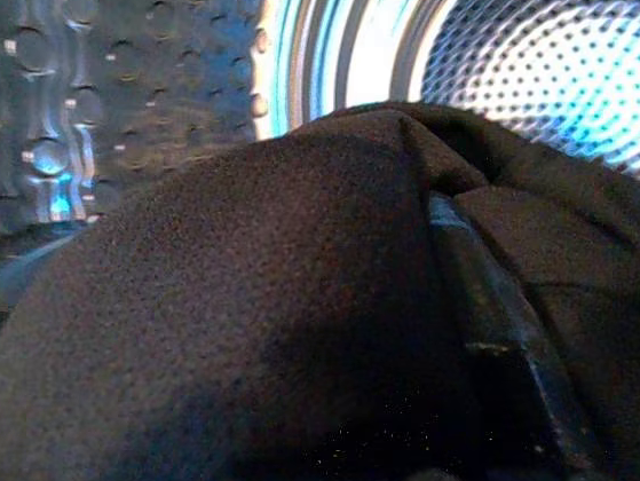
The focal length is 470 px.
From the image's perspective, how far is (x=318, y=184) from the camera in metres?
0.065

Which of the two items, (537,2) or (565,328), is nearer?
(565,328)

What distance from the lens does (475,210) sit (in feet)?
0.304

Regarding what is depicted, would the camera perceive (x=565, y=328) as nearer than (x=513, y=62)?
Yes

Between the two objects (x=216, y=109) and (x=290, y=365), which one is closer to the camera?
(x=290, y=365)

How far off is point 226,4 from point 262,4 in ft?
0.151

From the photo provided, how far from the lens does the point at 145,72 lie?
0.309 meters

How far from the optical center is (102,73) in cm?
28.0

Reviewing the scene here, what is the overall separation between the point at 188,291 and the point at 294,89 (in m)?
0.424

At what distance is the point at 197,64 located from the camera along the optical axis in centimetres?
36.0

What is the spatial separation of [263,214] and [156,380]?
29 millimetres

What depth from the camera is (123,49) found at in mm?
286

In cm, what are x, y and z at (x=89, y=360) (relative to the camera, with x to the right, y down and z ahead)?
(-3.5, 1.8, 7.0)

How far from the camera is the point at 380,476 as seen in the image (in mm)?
79

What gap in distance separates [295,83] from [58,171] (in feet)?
0.837

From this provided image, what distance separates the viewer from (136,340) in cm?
6.8

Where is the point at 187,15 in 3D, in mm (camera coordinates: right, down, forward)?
(-96, -163, 330)
